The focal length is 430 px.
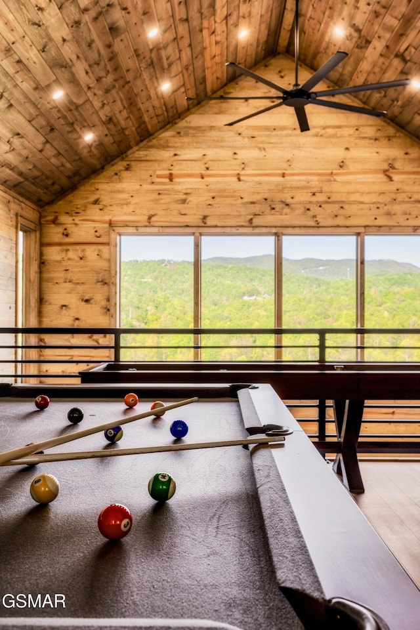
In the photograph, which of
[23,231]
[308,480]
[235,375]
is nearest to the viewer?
[308,480]

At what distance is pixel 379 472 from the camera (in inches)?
141

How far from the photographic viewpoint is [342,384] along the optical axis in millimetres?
3025

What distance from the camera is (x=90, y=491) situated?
0.98 m

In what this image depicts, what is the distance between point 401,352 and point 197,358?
283 cm

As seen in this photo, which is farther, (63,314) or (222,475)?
(63,314)

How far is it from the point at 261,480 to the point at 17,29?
3.48 m

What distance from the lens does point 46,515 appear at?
2.80ft

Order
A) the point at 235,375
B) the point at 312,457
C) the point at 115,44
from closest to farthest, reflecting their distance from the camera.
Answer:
1. the point at 312,457
2. the point at 235,375
3. the point at 115,44

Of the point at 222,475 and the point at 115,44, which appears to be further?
the point at 115,44

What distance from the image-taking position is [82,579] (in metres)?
0.63

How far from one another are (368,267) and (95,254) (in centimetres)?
373

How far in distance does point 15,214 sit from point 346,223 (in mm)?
4200

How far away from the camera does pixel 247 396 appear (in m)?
1.95

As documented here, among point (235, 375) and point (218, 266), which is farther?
point (218, 266)

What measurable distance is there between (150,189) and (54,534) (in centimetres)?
552

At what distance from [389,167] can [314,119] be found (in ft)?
3.95

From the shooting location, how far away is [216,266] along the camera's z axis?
19.5 ft

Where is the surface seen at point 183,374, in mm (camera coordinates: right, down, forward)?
(-193, 431, 3123)

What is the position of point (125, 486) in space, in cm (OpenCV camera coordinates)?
(-20, 40, 101)

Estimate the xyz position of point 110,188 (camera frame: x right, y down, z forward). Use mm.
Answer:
(-1352, -1718, 5855)

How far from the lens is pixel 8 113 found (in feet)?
12.2

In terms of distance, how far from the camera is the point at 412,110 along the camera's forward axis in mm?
5270
